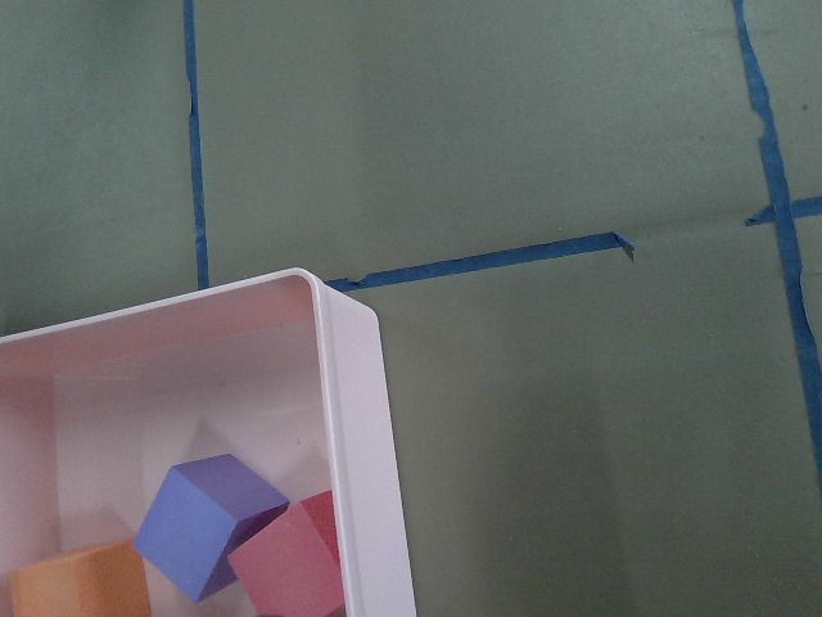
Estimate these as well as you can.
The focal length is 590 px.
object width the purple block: 6 centimeters.
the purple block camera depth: 37 centimeters.
